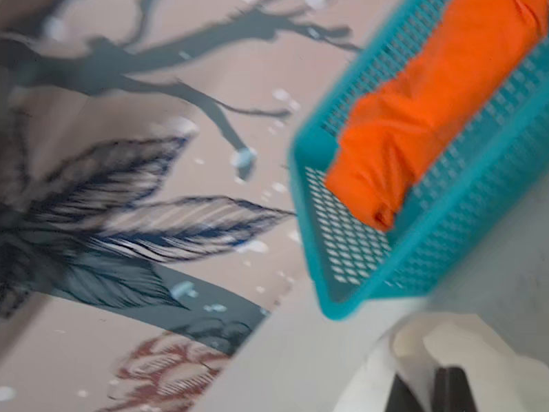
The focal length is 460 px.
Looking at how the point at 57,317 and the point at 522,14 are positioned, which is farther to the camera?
the point at 57,317

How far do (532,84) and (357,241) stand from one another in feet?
0.78

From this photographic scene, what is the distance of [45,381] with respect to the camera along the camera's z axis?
729 mm

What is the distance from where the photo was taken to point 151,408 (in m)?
0.79

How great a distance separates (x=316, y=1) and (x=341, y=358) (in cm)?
36.1

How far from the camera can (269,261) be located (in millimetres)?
687

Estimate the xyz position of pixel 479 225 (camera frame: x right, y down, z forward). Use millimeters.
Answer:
(185, 20, 400)

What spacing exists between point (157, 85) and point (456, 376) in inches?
19.57

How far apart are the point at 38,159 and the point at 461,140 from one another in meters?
0.43

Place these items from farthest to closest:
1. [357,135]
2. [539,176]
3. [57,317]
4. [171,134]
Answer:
[57,317] > [171,134] > [357,135] > [539,176]

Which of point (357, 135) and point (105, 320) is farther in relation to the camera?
point (105, 320)

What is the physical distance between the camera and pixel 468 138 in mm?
464

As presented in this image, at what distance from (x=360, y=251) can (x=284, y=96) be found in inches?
7.71

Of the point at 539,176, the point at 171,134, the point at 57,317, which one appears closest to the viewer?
the point at 539,176

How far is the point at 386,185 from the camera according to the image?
487mm

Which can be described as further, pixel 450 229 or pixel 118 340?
pixel 118 340

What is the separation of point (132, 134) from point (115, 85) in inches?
2.17

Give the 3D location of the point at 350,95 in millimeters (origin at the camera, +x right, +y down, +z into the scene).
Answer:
(88, -121, 541)

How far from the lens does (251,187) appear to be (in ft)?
2.04

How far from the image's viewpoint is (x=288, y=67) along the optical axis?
53.8 cm

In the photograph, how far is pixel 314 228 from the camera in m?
0.49

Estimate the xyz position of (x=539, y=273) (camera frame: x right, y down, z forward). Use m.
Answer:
(0.219, 0.057, 0.358)

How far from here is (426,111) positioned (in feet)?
1.48
